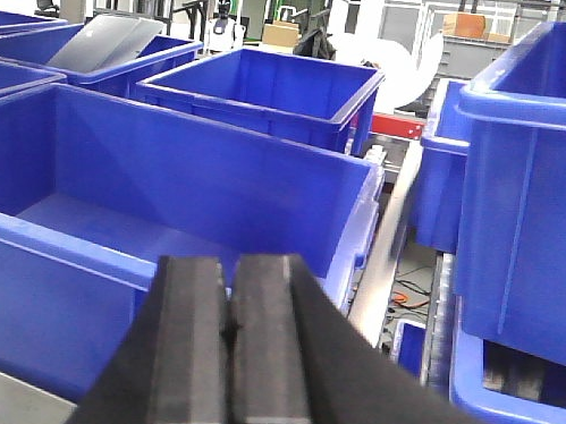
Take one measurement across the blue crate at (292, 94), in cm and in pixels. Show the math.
Physical size ≈ 37.4 cm
Opposite edges: (183, 67), (372, 114)
Size in pixels = √((372 - 183)² + (114 - 67)²) = 195 px
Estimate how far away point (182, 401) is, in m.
0.07
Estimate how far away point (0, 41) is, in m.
1.09
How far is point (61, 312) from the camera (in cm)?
45.0
